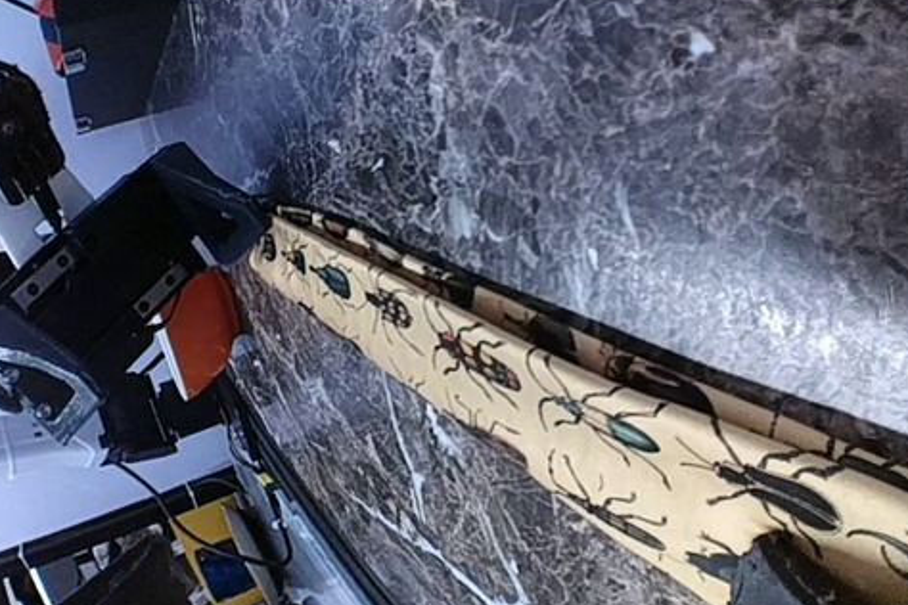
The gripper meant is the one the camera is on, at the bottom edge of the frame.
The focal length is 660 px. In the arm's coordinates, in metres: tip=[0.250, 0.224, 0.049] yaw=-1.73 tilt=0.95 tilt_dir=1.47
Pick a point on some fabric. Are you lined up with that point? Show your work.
Fabric: pixel (679, 468)
Going straight down, the gripper lands at: (620, 482)
Gap right in the picture ≈ 0.011 m
Gap up in the picture ≈ 0.013 m
Picture right, in the arm's axes = (cos(yaw), sin(yaw)) = (cos(-1.73), sin(-1.73)) = (-0.159, -0.987)
Picture up, in the arm's axes = (-sin(yaw), cos(yaw)) = (0.987, -0.159)
Move = gap right · picture right + gap up · picture up = 0.011 · (-0.159, -0.987) + 0.013 · (0.987, -0.159) = (0.011, -0.013) m
Goal = tip + move = (0.250, 0.224) + (0.011, -0.013) = (0.261, 0.211) m
Distance to move = √(0.011² + (-0.013)²) = 0.017 m
Lined up (within 0.02 m)? 0.017 < 0.02, so yes
